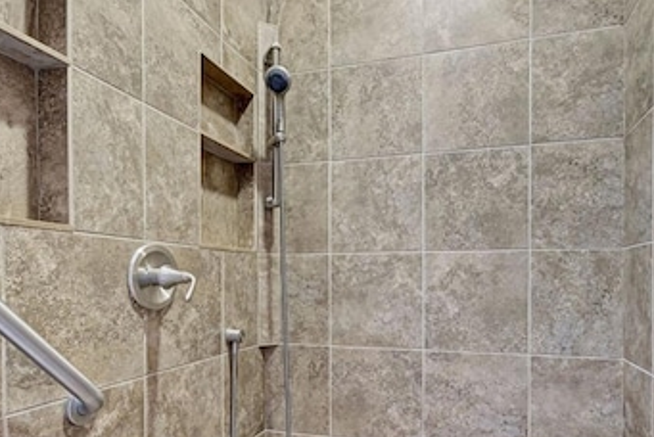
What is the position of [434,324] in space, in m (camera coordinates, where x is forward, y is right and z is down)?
(1.33, 0.32, 0.33)

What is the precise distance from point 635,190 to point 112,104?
1210 millimetres

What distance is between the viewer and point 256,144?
59.4 inches

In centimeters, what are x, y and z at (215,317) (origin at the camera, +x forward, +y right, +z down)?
(123, -30, 28)

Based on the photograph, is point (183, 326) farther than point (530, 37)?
No

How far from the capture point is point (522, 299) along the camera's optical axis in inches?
50.1

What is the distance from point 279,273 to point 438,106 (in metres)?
0.71

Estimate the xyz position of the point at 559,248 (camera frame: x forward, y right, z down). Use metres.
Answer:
(1.27, 0.65, 0.09)

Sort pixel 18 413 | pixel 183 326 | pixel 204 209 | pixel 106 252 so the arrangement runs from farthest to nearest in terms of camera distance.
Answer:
pixel 204 209
pixel 183 326
pixel 106 252
pixel 18 413

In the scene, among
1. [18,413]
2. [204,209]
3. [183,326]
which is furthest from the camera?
[204,209]

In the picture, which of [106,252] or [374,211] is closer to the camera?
[106,252]

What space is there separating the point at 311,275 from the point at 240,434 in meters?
0.53

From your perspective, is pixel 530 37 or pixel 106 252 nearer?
pixel 106 252

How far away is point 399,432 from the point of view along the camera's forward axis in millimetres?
1313

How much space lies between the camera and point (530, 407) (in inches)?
48.3

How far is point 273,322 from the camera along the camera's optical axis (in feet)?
4.81

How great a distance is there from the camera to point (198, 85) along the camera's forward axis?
123cm

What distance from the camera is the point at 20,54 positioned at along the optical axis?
83 cm

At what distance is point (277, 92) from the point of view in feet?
4.83

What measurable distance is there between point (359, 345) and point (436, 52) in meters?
0.91

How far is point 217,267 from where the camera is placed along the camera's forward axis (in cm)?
126

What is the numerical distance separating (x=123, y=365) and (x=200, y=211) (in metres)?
0.46

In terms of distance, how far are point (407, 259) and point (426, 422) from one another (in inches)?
19.5
